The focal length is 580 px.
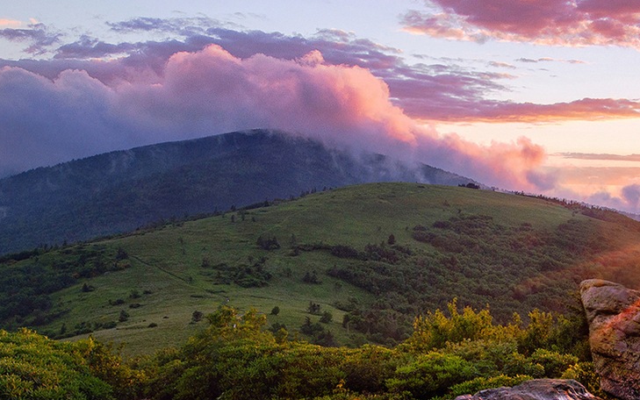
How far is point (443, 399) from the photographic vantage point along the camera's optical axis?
25.7 metres

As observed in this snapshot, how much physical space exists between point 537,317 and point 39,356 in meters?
28.2

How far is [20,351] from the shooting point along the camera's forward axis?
3032cm

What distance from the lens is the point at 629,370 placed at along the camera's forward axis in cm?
2165

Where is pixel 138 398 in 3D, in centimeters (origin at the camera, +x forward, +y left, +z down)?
(3790, 1048, 1253)

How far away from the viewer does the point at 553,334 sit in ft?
113

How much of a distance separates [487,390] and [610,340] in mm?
5961

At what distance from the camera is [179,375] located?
3625 centimetres

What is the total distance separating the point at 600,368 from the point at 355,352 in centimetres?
1585

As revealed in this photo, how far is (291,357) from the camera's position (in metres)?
33.6

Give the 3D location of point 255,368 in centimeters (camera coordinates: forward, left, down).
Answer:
(3294, 321, 962)

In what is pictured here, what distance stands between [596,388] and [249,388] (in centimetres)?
1863

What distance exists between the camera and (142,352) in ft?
283

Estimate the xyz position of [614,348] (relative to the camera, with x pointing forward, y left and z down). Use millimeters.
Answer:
(22482, -12840, 6562)

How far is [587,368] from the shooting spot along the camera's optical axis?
89.0ft

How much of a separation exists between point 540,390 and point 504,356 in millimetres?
7498

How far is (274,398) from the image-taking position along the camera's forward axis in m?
31.8

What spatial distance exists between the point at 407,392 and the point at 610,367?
1077 cm
